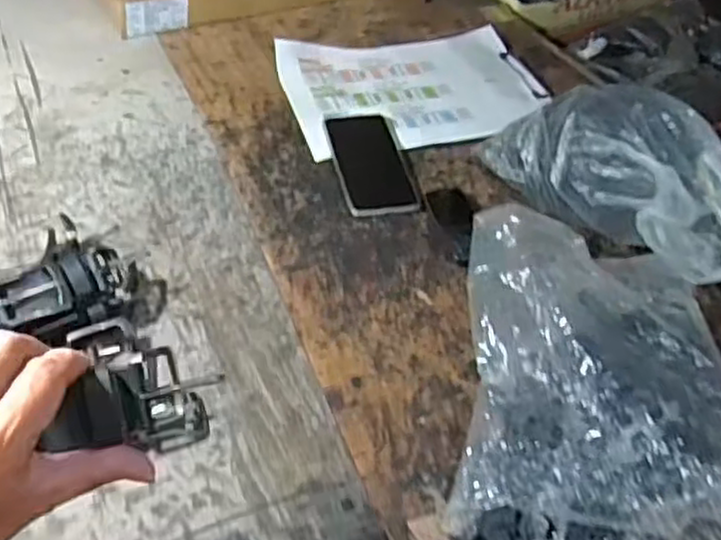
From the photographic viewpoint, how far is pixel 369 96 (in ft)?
3.101

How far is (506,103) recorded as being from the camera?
95.0 cm

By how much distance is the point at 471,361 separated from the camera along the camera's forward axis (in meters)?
0.654

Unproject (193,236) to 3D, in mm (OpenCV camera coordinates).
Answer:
(-168, -34, 740)

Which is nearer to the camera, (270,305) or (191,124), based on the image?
(270,305)

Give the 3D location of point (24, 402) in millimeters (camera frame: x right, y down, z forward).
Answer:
(-152, 60, 333)

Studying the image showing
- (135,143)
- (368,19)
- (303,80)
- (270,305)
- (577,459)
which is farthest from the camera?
(368,19)

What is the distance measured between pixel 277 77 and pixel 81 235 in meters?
0.352

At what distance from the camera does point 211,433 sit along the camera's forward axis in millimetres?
585

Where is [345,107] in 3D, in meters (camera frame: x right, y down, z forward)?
(-0.019, -0.202, 0.908)

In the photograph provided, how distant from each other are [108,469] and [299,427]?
0.236 meters

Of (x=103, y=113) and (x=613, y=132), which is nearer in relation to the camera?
(x=613, y=132)

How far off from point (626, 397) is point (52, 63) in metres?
0.784

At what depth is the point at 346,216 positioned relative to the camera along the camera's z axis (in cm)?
77.9

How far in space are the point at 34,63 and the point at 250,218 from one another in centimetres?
40.0

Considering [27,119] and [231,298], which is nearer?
[231,298]

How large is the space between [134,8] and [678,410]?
802 mm

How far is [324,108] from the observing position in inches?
35.55

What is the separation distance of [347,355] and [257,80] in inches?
18.07

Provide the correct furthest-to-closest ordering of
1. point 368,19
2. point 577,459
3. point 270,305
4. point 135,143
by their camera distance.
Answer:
point 368,19
point 135,143
point 270,305
point 577,459

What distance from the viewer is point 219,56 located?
0.986 metres

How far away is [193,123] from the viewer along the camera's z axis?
875 millimetres

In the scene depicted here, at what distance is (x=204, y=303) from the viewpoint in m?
0.678
